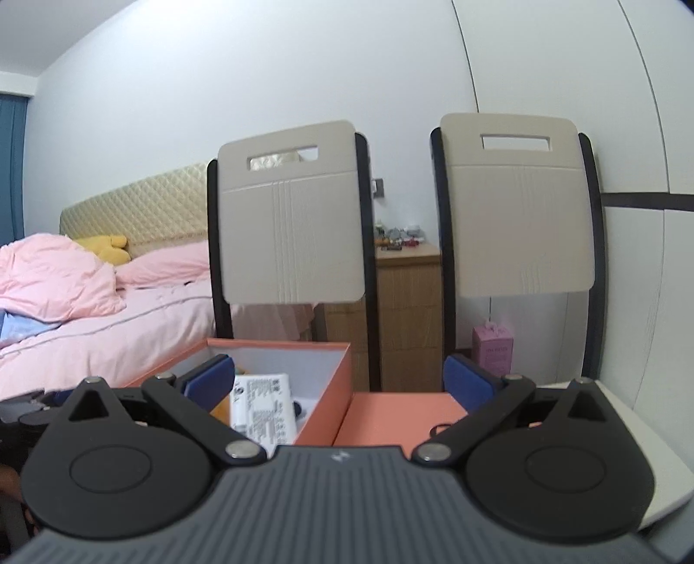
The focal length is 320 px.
> More than 0.35 m between the camera and pixel (442, 140)? Write 1 for yes and 0 for no.
1
> If you measured straight from pixel (442, 140) to pixel (362, 24) with a ruler, what would you get?
approximately 1.223 m
> Find out if pixel (437, 286) is farther than 1.9 m from the camera
Write 1 for yes and 0 for no.
0
> Camera distance of pixel (362, 24)?
approximately 1.212 m
> Which one is more distant from the lens: pixel (560, 301) or pixel (589, 243)?
pixel (560, 301)
> Guess how far pixel (297, 100) is from the lens.
approximately 1.339 m
> Tell me the distance from the viewpoint to pixel (346, 326).
approximately 1.052 m
